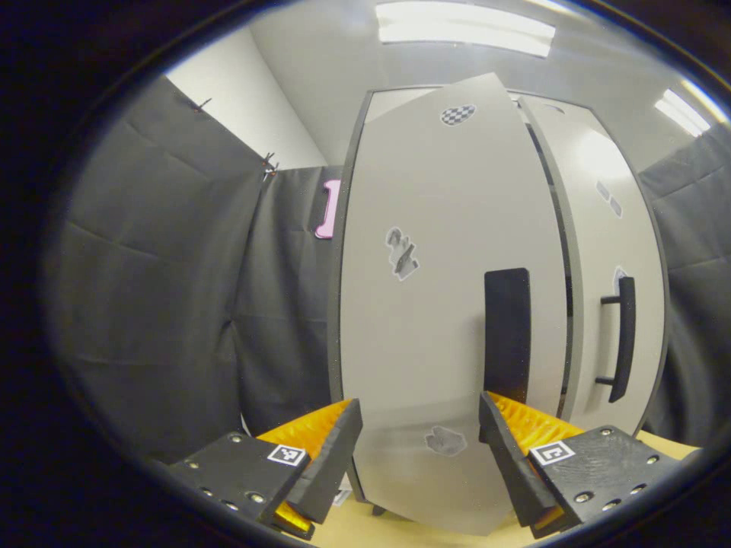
Of point <359, 129> and point <311, 190>, which lies nearer to the camera?
Options: point <359, 129> | point <311, 190>

point <359, 129>

Of point <323, 186> and point <228, 233>, which lies nearer to the camera?
Options: point <228, 233> | point <323, 186>

point <228, 233>

Of point <329, 181> and point <356, 164>, which lies nearer to the camera?
Options: point <329, 181> | point <356, 164>

point <356, 164>

Point <311, 133> — depth?
Options: 189.6 inches | 91.8 inches

91.8 inches

Give an estimate of the distance between point <356, 164> and point <311, 133>.
Options: 53.6 inches | 102.7 inches | 377.3 inches | 196.8 inches

102.7 inches

